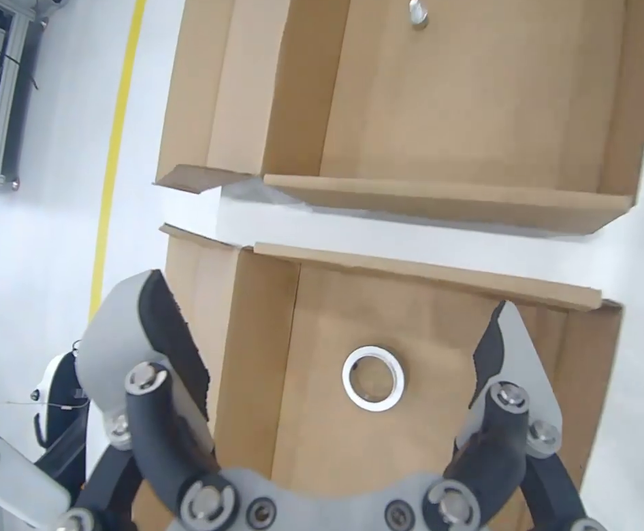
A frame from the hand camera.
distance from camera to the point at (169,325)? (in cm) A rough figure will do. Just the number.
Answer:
10
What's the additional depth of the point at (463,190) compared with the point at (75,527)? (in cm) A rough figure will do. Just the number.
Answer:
11
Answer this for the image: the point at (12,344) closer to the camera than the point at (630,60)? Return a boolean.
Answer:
False
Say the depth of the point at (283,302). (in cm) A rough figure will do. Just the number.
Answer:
28
